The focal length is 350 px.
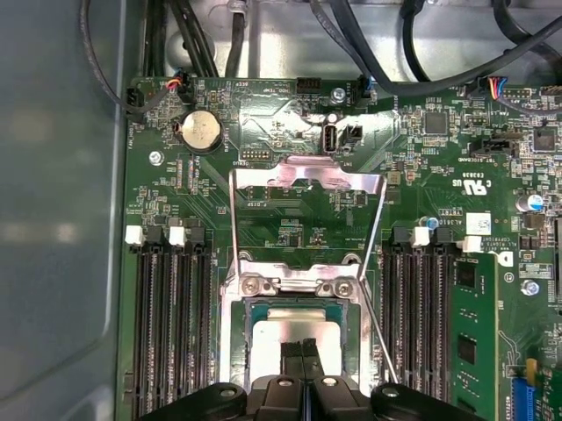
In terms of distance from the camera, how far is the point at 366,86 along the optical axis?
167 millimetres

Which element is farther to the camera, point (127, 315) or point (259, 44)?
point (259, 44)

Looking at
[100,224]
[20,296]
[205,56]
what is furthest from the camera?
[205,56]

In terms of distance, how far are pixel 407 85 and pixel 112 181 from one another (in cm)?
15.5

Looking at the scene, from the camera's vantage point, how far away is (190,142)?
175 millimetres

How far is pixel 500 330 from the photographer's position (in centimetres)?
17.7

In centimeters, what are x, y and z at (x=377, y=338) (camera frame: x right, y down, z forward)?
(4.9, 6.2, 17.4)

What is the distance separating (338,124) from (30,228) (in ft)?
0.467

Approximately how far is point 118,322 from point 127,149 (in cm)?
8.9

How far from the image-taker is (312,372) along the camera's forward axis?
123 millimetres

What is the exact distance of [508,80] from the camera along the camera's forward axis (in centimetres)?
19.6

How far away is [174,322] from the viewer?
0.572 feet

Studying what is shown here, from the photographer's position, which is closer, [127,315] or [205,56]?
[127,315]

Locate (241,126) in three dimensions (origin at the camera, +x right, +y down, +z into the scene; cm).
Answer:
(-2.0, -4.6, 18.2)

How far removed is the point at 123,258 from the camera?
0.176 metres

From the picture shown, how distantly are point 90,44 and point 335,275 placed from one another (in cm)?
14.9

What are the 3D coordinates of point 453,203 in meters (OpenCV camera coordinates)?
(0.091, -0.005, 0.181)

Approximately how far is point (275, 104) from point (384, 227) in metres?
0.085

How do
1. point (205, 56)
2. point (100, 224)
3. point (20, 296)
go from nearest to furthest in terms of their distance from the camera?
1. point (20, 296)
2. point (100, 224)
3. point (205, 56)

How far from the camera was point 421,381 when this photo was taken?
0.566ft

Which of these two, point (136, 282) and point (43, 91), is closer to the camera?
point (43, 91)

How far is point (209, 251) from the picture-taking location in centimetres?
17.7

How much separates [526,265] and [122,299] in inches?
8.19
